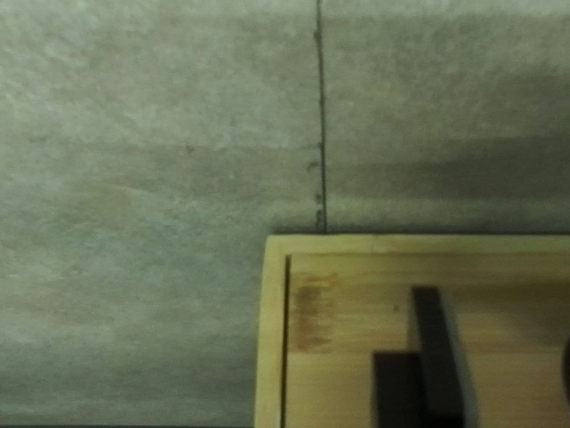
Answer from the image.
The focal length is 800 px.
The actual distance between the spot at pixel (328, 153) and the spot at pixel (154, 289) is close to 0.104 metres.
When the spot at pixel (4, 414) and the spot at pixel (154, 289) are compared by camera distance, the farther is the spot at pixel (4, 414).
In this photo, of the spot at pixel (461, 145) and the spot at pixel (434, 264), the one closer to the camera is the spot at pixel (461, 145).
